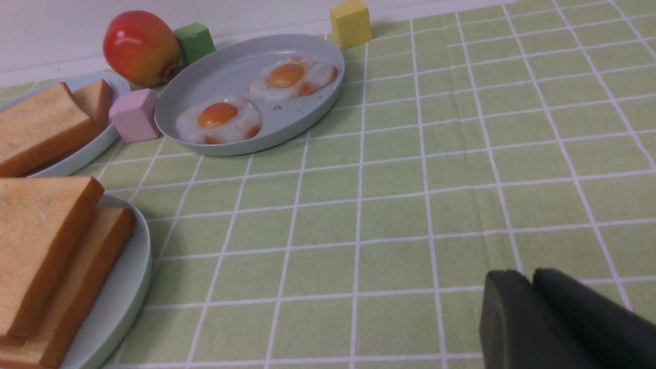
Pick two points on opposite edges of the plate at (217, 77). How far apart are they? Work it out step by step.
Real size ≈ 18.4 cm
Opposite edges: (158, 127), (344, 65)
Size in the image = √((344 − 158)² + (127 − 65)²) = 196 px
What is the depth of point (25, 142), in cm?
41.8
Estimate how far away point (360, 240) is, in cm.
30.7
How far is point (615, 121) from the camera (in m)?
0.336
